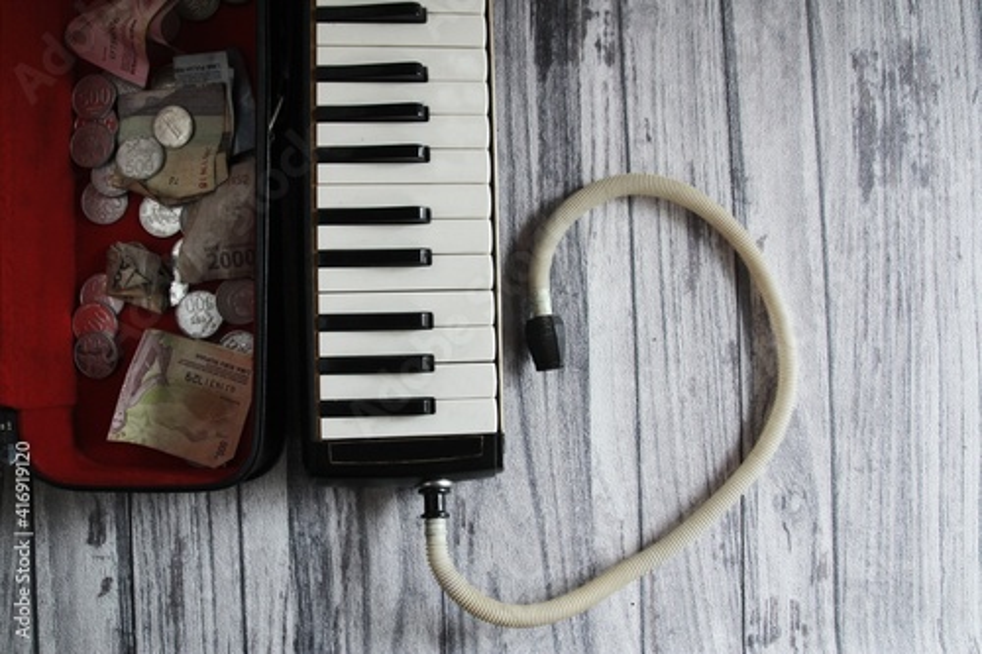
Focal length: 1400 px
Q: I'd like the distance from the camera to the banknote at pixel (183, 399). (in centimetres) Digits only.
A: 79
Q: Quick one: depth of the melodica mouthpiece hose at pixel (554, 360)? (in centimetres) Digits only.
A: 79
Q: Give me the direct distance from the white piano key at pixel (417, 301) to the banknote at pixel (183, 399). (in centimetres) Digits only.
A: 15
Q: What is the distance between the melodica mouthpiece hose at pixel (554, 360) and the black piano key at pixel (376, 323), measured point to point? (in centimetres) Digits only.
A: 11
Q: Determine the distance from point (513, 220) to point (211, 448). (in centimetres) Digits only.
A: 22
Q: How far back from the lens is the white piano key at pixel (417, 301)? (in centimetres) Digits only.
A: 74
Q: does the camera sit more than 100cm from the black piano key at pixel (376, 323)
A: no
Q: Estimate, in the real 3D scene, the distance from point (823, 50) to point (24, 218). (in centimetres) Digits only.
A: 47
